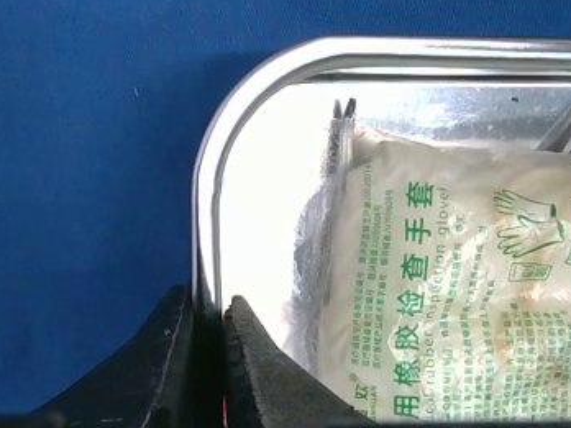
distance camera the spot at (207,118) 16 cm
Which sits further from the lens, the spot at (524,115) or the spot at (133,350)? The spot at (524,115)
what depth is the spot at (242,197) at 15 cm
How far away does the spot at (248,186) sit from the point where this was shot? 15 cm
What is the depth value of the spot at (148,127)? 16 cm
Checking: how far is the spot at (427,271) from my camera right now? 15 cm
